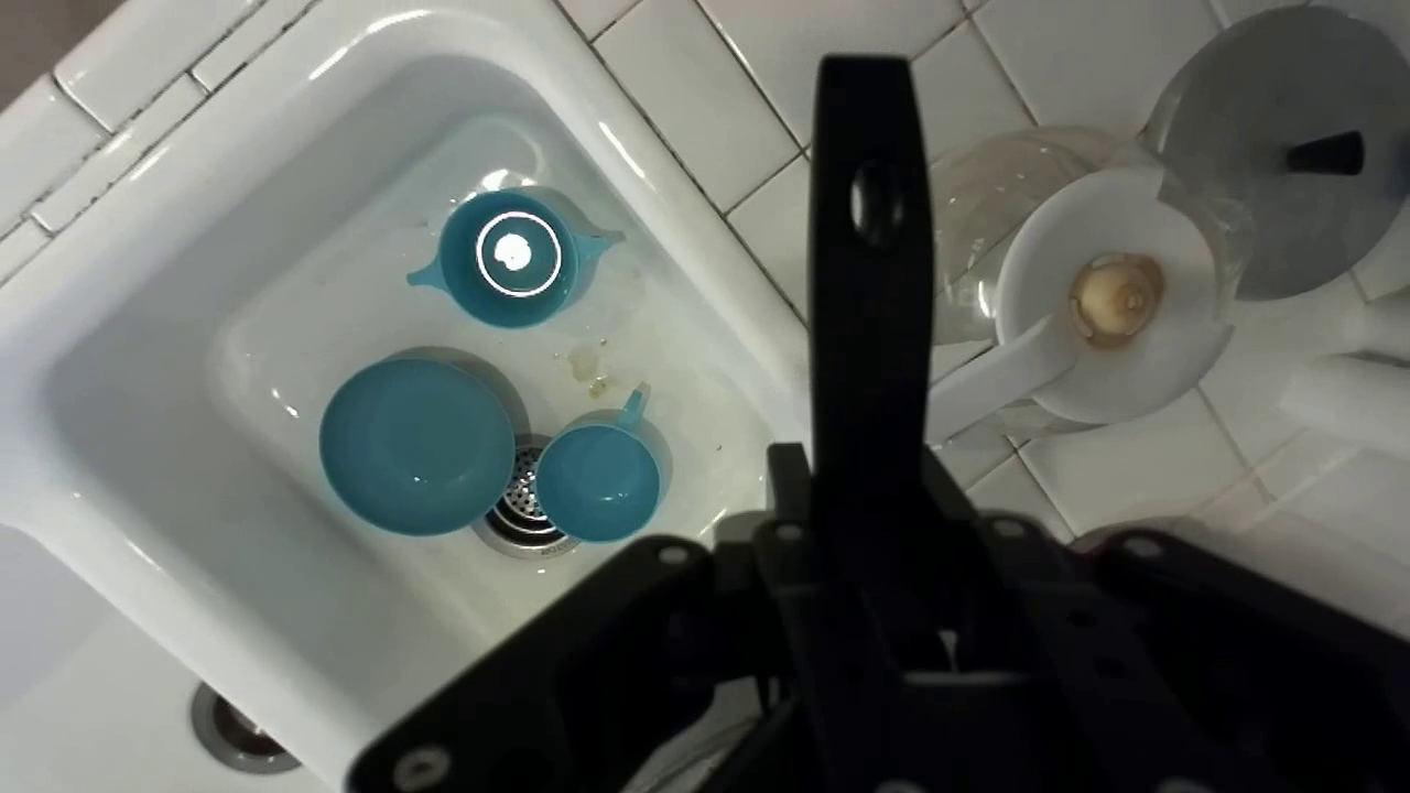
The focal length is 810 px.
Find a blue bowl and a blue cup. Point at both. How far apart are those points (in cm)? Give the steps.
Blue bowl: pixel (413, 431), depth: about 64.7 cm
Blue cup: pixel (511, 257), depth: about 59.9 cm
Difference across the image: about 15.9 cm
Depth difference = 64.7 - 59.9 = 4.8 cm
Distance = sqrt(difference across the image^2 + depth difference^2) = sqrt(15.9^2 + 4.8^2) = 16.6 cm
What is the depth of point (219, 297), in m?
0.562
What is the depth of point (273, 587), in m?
0.555
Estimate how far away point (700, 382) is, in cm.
67.4
